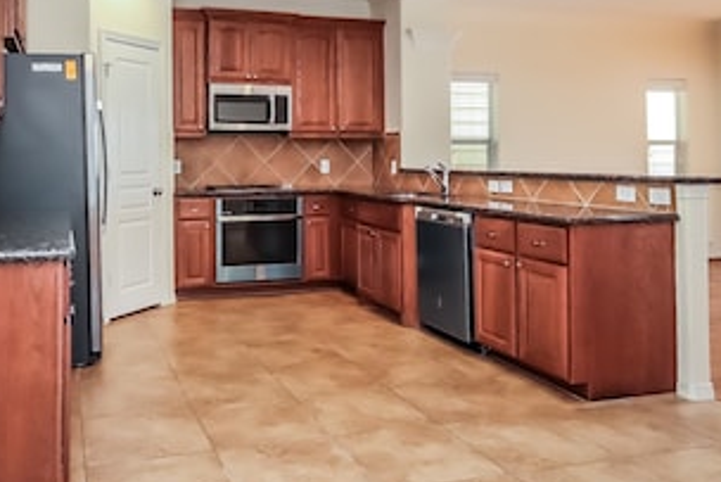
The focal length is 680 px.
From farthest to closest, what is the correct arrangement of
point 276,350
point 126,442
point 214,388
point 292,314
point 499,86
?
1. point 499,86
2. point 292,314
3. point 276,350
4. point 214,388
5. point 126,442

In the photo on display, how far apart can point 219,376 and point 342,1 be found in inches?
156

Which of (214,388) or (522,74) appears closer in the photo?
(214,388)

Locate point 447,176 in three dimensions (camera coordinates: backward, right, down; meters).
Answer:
(-4.88, 0.57, -0.46)

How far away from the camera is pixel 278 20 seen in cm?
557

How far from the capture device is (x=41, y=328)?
1.85 meters

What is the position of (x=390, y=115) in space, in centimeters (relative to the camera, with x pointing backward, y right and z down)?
(-599, 23, -111)

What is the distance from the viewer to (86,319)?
3.45m

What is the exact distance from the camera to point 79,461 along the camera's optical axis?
95.5 inches

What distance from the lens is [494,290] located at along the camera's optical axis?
12.6ft

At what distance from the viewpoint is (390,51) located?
595 centimetres

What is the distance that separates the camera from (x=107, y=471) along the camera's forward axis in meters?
2.36

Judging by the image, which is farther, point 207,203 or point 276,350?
point 207,203

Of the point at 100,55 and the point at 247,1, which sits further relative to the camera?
the point at 247,1

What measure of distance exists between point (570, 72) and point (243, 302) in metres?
4.35

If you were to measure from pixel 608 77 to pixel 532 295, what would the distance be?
479 cm

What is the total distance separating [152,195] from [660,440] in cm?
341

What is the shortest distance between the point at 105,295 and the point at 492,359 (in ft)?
7.93

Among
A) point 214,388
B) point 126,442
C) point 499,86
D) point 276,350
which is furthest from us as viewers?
point 499,86

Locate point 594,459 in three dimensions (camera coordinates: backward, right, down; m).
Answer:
(-2.72, 0.82, 0.78)

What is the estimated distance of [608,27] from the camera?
295 inches

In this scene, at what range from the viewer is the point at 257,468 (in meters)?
2.46

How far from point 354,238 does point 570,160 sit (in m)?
3.05
